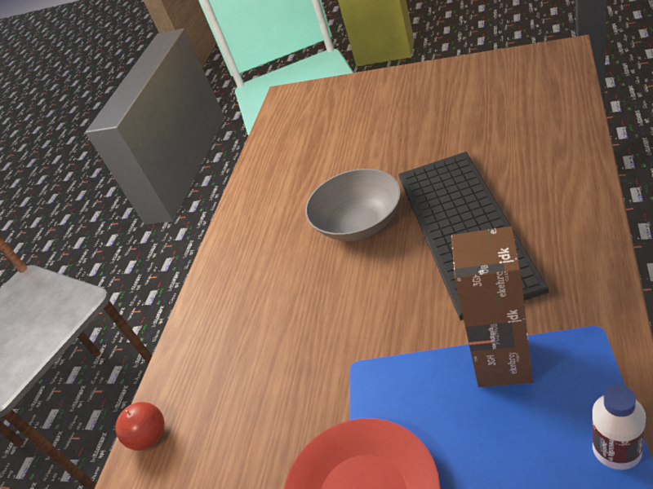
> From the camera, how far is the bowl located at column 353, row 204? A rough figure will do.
115 centimeters
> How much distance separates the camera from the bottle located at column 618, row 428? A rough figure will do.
66 centimeters
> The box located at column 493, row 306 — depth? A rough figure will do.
71 centimeters
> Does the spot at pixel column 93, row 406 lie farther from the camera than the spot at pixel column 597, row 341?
Yes
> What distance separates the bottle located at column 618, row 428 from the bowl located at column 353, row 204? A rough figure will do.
61 centimeters
